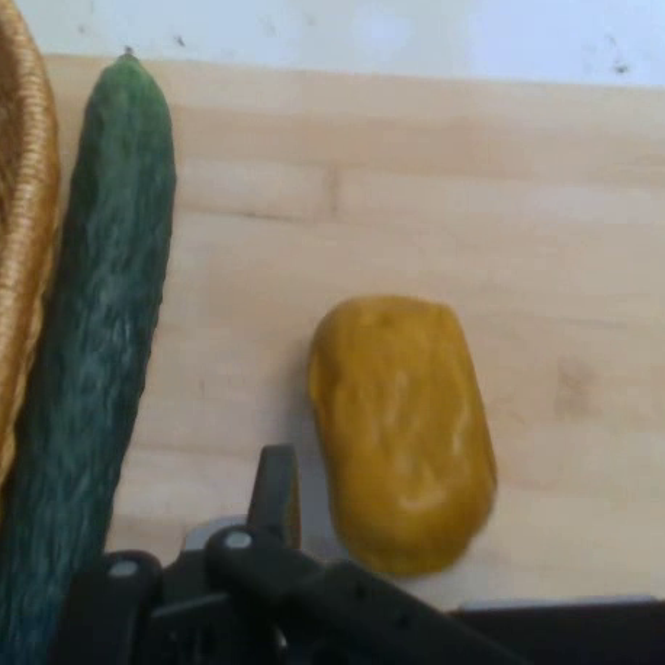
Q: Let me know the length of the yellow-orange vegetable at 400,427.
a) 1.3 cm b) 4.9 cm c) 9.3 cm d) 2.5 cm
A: c)
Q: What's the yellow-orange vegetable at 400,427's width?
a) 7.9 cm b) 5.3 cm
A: b)
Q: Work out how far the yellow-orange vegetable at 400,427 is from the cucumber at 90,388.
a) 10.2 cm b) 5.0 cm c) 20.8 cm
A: a)
